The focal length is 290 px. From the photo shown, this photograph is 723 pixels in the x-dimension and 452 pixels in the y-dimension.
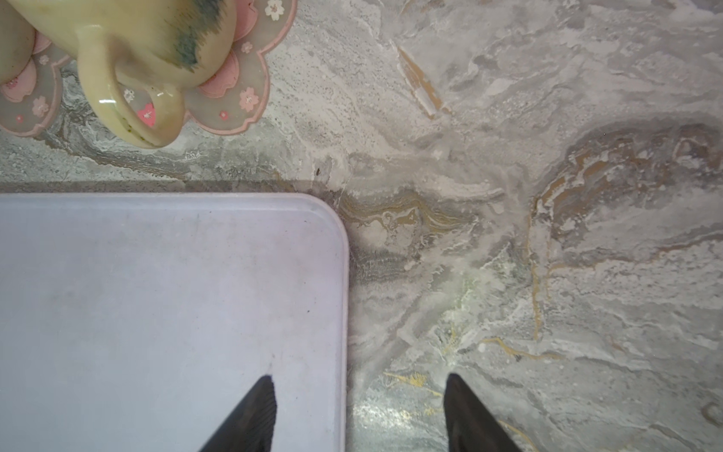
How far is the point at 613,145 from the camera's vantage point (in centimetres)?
17.5

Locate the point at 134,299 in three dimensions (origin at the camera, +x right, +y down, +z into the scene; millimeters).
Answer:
(-164, 50, 206)

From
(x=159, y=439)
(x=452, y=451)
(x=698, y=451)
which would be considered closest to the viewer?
(x=452, y=451)

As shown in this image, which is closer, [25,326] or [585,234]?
[585,234]

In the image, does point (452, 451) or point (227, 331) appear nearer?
point (452, 451)

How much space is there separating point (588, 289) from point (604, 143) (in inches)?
3.24

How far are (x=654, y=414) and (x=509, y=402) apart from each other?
77 mm

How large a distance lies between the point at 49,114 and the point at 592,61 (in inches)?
15.40

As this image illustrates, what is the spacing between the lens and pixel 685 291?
0.17m

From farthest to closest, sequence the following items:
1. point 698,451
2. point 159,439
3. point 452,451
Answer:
point 159,439
point 698,451
point 452,451

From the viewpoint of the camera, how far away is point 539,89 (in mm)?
182

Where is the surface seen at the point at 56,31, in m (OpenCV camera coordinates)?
(-0.145, -0.086, 0.135)

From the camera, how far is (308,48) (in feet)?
0.66

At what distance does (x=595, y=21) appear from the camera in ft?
0.59

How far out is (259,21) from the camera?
20.6cm

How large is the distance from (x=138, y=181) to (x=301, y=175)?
0.13 meters

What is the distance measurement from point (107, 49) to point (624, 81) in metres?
0.28

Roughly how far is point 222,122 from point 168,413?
19.4 centimetres

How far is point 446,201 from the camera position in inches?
7.30

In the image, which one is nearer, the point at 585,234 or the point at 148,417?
the point at 585,234

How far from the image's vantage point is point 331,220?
186mm

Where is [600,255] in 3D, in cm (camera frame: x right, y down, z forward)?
(14.1, 1.6, 17.3)

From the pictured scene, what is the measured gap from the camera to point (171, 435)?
0.646ft
